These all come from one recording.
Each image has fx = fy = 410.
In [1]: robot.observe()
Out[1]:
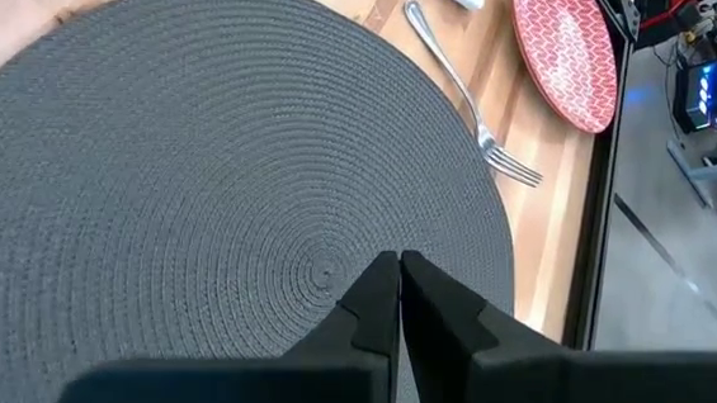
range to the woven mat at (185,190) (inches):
8.2
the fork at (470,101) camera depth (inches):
13.5
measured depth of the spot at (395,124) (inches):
11.5
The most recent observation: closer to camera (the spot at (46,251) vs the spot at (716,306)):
spot at (46,251)
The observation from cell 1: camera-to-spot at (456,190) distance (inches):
12.5
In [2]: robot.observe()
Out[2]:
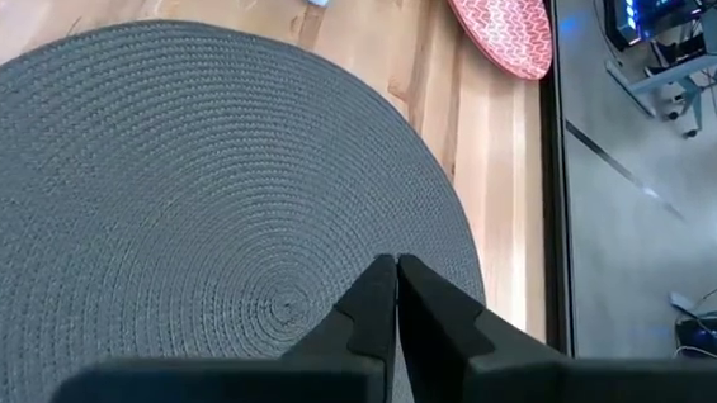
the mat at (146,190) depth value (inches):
8.3
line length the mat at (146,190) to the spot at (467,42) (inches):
13.4
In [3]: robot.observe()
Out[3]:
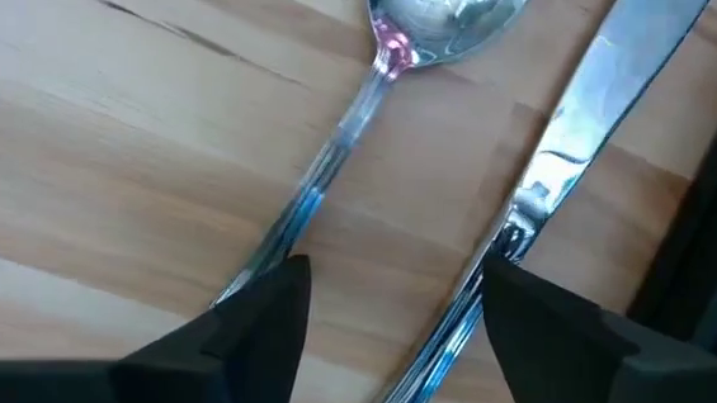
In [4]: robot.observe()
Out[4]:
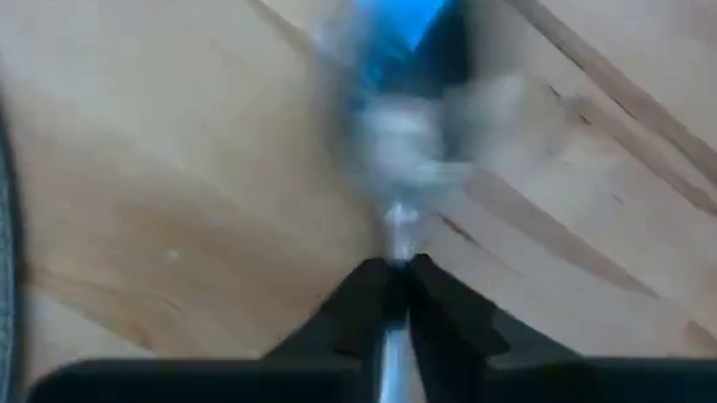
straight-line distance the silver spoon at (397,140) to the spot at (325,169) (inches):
0.8
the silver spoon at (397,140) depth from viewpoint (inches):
4.0
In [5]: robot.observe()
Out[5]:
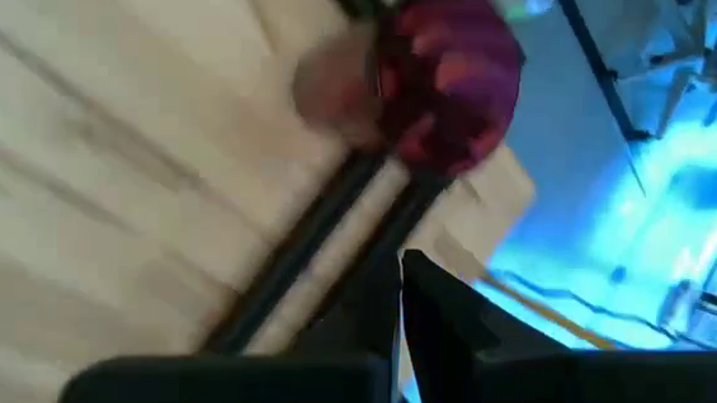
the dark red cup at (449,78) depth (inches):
6.9
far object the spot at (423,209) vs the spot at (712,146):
spot at (712,146)
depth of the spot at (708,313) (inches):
77.0
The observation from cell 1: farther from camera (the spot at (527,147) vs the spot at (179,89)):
spot at (527,147)
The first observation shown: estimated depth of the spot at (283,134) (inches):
9.6
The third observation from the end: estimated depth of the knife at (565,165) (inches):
4.5
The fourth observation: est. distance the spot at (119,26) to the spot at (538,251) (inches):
4.8
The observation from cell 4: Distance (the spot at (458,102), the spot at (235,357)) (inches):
3.5
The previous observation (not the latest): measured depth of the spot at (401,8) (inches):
3.9
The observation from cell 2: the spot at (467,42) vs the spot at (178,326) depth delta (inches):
8.3
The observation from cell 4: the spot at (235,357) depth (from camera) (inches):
4.2
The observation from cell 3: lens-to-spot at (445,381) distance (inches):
4.9
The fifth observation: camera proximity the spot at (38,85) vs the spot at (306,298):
spot at (38,85)
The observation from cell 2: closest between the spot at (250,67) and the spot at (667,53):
spot at (250,67)
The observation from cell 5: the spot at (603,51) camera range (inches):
50.7
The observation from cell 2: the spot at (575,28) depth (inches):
81.9
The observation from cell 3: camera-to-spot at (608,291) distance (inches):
4.8
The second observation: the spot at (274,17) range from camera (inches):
11.3
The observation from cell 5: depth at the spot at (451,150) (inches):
7.3
